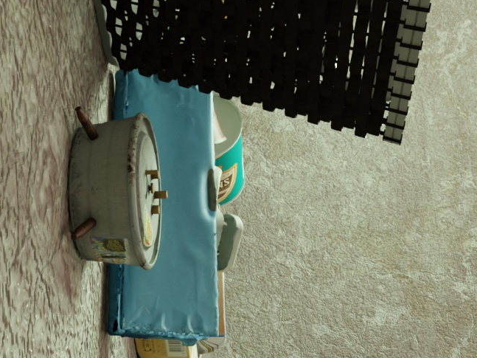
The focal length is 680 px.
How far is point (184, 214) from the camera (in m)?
0.543
